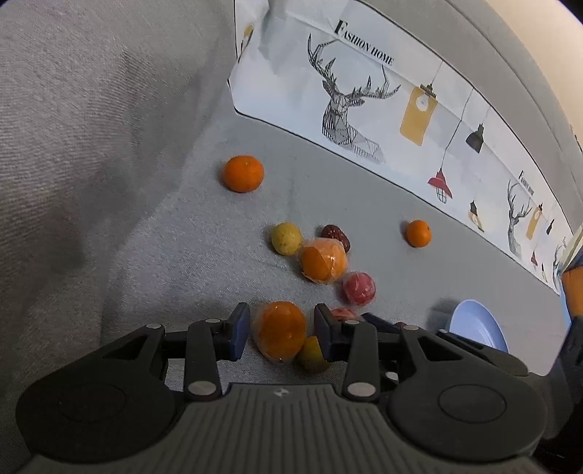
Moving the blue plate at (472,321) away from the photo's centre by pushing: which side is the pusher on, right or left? left
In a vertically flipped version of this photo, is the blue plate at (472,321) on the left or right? right
